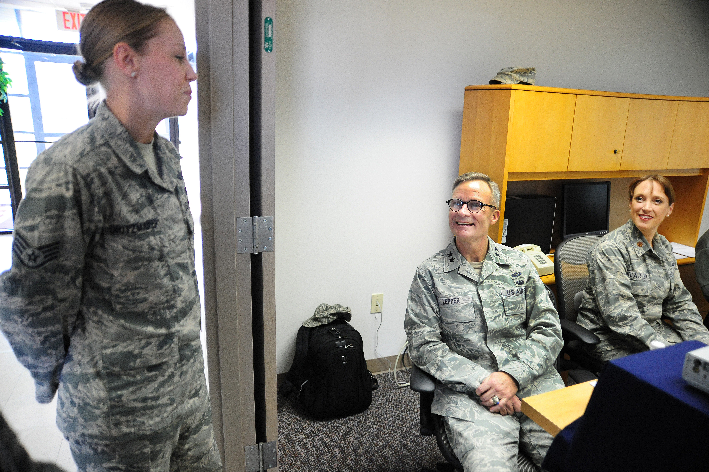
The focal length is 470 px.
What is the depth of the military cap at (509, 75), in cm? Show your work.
Endpoints: (489, 80), (534, 80)
Real size: about 23.3 cm
Size in pixels = 534 - 489 = 45 px
Depth = focal length * real size / size in pixels = 470 * 23.3 / 45 = 243.4 cm
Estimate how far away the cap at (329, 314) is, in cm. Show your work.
Endpoints: (302, 323), (351, 315)
Real size: about 25.4 cm
Size in pixels = sqrt((351 - 302)^2 + (323 - 315)^2) = 50 px
Depth = focal length * real size / size in pixels = 470 * 25.4 / 50 = 238.8 cm
